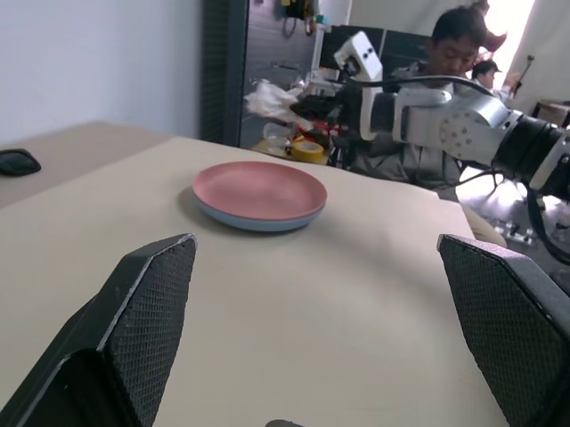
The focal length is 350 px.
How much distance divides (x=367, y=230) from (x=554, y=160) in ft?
0.746

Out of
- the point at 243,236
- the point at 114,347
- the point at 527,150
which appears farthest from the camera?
the point at 243,236

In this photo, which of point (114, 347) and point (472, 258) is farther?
point (472, 258)

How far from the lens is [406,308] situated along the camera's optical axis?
1.170ft

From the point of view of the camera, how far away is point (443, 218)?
1.879 ft

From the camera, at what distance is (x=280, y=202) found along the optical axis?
0.525 metres

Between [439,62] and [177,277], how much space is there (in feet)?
4.173

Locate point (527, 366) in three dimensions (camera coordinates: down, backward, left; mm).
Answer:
(28, -64, -44)

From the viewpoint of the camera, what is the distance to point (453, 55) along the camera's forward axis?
108.6 centimetres

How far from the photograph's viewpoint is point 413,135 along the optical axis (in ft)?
1.347

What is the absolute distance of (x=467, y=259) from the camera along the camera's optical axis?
0.290 ft

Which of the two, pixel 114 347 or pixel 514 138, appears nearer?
pixel 114 347

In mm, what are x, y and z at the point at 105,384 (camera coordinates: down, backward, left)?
(29, -58, 30)

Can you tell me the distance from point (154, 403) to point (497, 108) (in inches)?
16.08

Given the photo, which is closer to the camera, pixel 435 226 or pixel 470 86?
pixel 470 86

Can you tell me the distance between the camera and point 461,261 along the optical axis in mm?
92

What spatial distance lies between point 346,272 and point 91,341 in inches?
14.15

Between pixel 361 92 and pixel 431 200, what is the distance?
304 mm

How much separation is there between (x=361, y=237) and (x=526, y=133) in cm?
21.9

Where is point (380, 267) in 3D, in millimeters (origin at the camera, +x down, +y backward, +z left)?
(62, -416, -111)

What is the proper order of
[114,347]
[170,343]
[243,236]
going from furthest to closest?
[243,236], [170,343], [114,347]

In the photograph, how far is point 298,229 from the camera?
1.548 feet

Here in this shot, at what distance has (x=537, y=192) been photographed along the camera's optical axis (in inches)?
13.90
